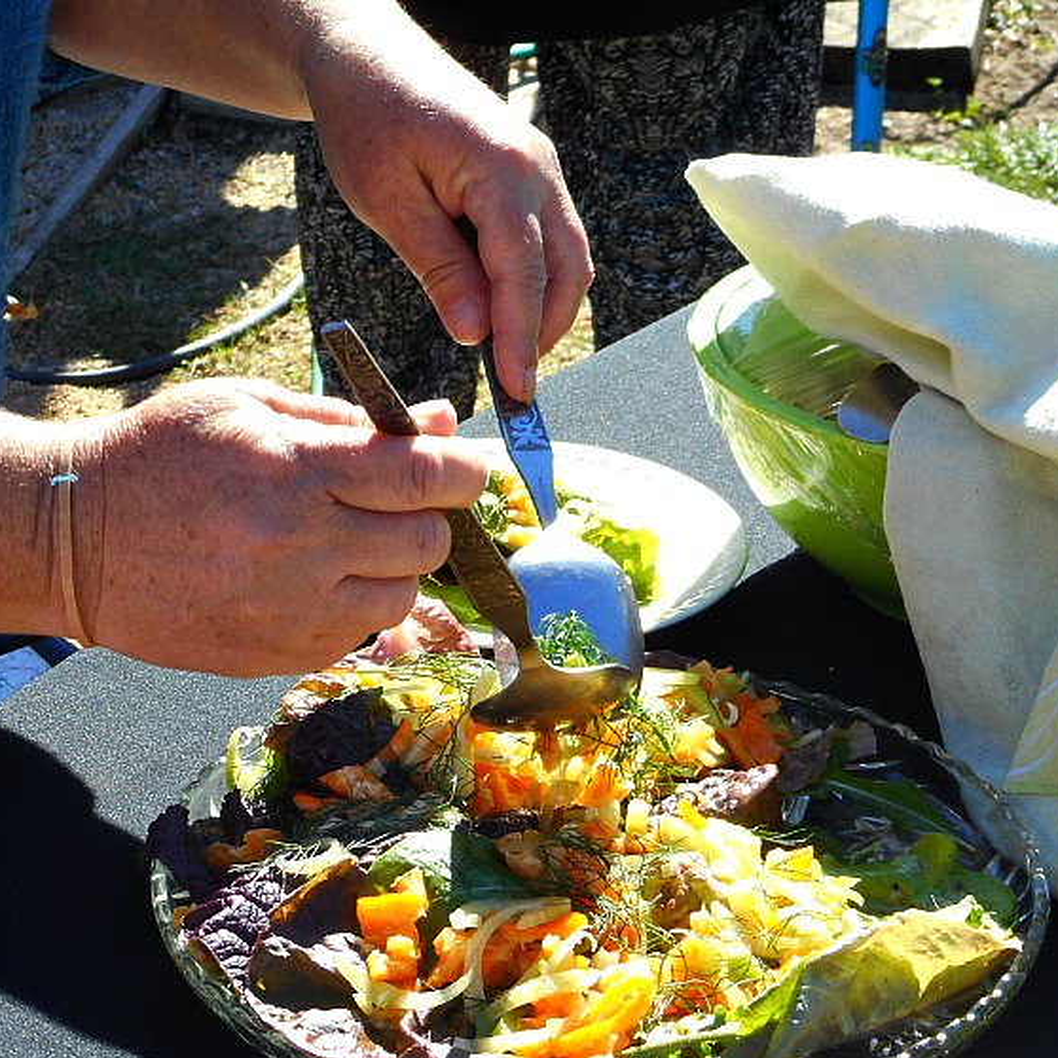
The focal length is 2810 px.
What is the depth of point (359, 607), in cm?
100.7
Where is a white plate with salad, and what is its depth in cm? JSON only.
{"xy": [622, 528], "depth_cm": 129.2}
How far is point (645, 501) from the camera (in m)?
1.318
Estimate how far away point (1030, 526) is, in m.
1.117
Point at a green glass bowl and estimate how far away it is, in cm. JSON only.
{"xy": [793, 431], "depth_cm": 117.7}
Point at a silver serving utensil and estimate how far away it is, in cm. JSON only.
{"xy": [486, 579], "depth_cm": 106.3}
